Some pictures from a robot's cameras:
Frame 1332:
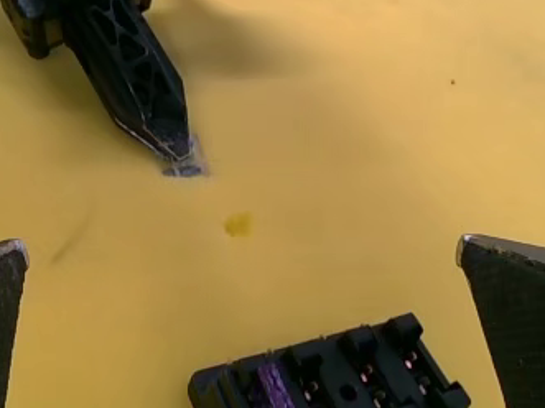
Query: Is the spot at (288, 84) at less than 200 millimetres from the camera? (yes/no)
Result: No
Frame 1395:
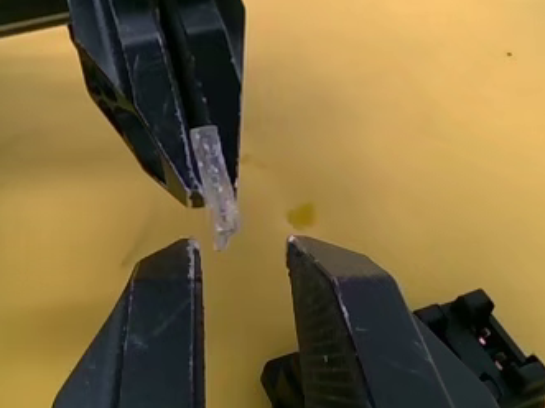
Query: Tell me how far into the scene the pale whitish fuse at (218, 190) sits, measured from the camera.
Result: Approx. 114 millimetres
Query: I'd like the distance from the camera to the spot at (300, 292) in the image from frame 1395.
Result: Approx. 105 millimetres
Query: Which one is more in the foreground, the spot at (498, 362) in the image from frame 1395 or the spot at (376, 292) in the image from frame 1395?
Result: The spot at (376, 292) in the image from frame 1395
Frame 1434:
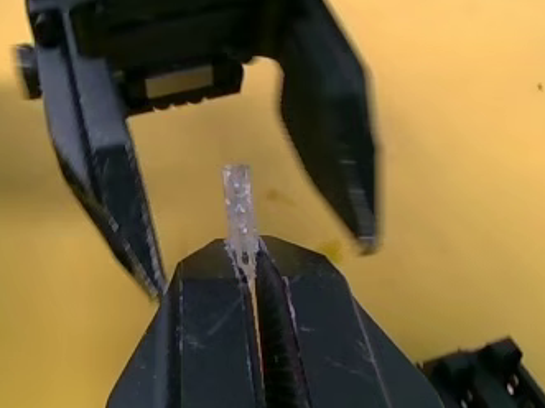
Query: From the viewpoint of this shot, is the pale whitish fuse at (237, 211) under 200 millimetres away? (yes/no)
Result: Yes
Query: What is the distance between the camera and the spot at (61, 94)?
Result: Approx. 146 millimetres
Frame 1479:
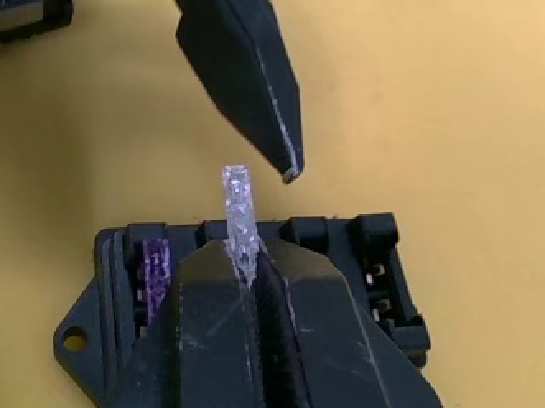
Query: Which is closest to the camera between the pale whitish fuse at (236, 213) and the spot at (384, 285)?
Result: The pale whitish fuse at (236, 213)
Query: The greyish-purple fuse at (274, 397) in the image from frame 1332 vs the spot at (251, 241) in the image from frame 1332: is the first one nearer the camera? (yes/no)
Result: Yes
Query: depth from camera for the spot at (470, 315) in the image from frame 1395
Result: Approx. 191 millimetres
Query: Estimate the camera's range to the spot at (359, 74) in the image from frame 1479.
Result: Approx. 205 millimetres
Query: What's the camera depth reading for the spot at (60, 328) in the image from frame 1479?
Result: Approx. 136 millimetres
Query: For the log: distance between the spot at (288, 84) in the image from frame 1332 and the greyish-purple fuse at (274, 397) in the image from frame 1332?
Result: Approx. 186 millimetres
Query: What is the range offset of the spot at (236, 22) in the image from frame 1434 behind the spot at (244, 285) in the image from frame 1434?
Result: Approx. 97 millimetres
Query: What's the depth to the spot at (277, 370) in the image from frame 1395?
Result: Approx. 192 millimetres
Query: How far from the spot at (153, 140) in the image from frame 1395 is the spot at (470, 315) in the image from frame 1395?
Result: Approx. 112 millimetres
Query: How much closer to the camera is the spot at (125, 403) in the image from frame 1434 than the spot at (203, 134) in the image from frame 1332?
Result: 211 millimetres
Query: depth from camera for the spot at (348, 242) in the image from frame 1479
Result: Approx. 150 millimetres
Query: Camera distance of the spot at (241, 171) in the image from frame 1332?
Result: Approx. 265 millimetres
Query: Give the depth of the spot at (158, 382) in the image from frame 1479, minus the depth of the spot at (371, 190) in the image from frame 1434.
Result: -83 millimetres
